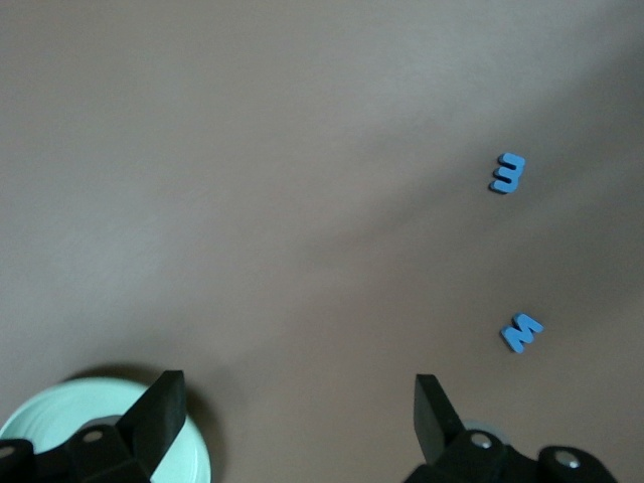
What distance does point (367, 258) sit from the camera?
1.268 ft

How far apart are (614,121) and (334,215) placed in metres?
0.301

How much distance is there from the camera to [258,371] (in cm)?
39.1

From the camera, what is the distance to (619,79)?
387 millimetres

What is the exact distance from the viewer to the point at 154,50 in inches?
13.42

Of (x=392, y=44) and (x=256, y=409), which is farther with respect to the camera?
(x=256, y=409)

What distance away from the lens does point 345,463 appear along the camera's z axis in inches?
16.30

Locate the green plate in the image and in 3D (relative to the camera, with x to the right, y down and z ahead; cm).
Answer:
(60, 408), at (-25.3, 15.5, 37.0)

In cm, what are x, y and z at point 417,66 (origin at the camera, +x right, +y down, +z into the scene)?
(8.7, -16.9, 36.6)

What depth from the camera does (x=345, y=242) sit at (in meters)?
0.382

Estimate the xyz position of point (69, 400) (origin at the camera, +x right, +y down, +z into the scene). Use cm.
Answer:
(-24.3, 14.8, 36.9)

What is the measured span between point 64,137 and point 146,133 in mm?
70

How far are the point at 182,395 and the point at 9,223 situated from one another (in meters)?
0.314

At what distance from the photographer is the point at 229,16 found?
34.3 centimetres

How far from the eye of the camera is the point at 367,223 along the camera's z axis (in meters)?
0.382

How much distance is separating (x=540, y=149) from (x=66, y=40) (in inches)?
17.70

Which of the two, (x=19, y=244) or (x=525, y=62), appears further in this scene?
(x=525, y=62)

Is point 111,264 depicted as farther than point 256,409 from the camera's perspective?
No
